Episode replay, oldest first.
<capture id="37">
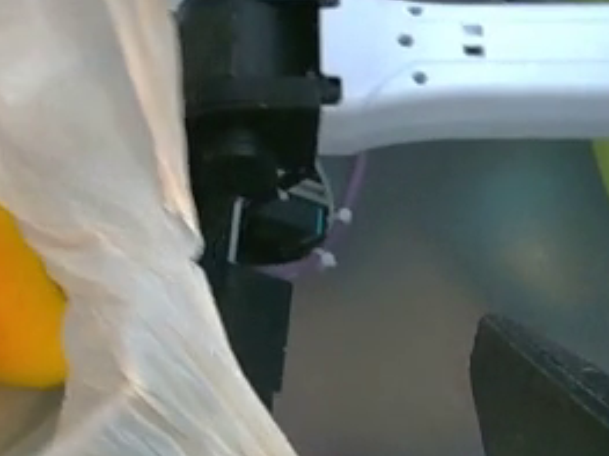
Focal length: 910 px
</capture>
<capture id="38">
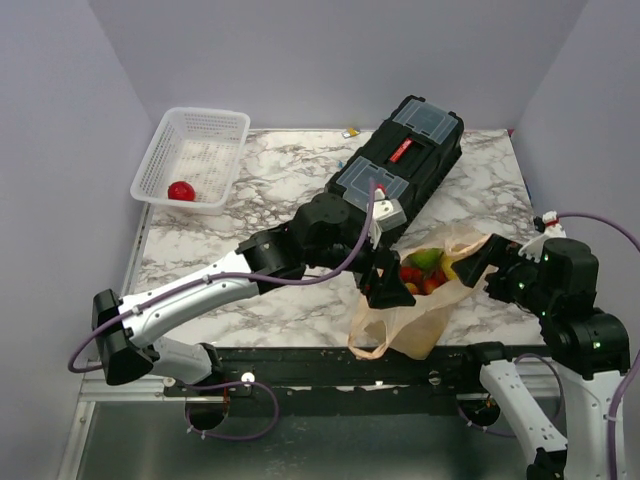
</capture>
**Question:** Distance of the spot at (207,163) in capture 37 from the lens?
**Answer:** 39.8 cm

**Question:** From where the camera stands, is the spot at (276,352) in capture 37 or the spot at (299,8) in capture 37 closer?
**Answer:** the spot at (299,8) in capture 37

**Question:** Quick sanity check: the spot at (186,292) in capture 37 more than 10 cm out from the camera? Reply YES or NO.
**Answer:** YES

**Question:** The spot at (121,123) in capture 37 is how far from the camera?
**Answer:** 24.5 cm

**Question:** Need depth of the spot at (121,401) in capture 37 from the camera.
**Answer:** 22.3 cm

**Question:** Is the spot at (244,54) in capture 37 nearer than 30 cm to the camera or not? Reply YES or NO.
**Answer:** NO

